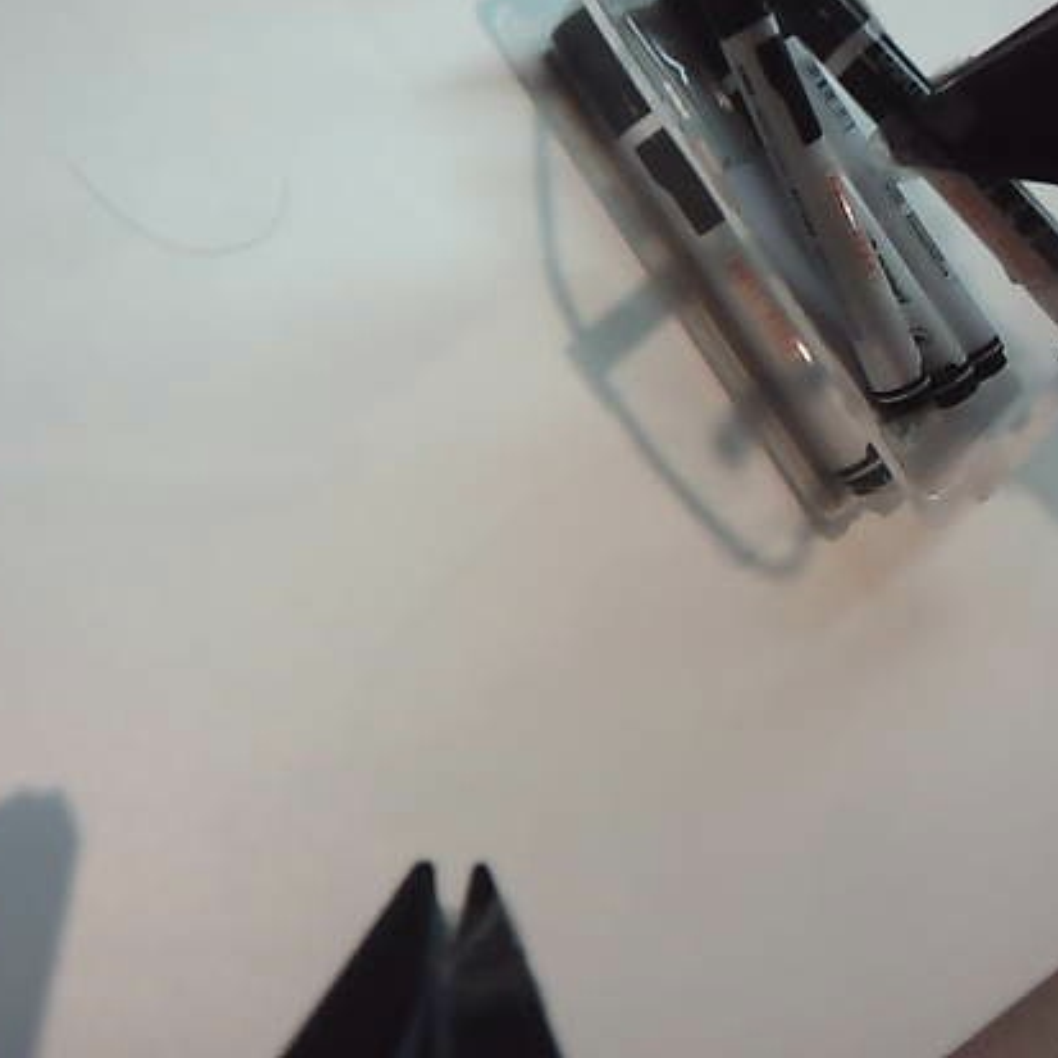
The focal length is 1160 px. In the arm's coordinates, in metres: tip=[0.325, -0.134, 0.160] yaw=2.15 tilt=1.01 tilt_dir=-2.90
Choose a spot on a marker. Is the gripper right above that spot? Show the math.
Marker: pixel (756, 303)
Spot straight below the gripper: (144, 936)
Gap right in the picture ≈ 0.126 m
Gap up in the picture ≈ 0.156 m
Picture right, in the arm's axes = (cos(yaw), sin(yaw)) = (cos(2.15), sin(2.15)) = (-0.547, 0.837)
Picture up, in the arm's axes = (-sin(yaw), cos(yaw)) = (-0.837, -0.547)
Move = gap right × picture right + gap up × picture up = 0.126 × (-0.547, 0.837) + 0.156 × (-0.837, -0.547) = (-0.199, 0.020) m
New position = tip + move = (0.325, -0.134) + (-0.199, 0.020) = (0.126, -0.114) m
Distance to move = √((-0.199)² + 0.020²) = 0.200 m
Lined up (within 0.02 m)? 0.200 ≥ 0.02, so no
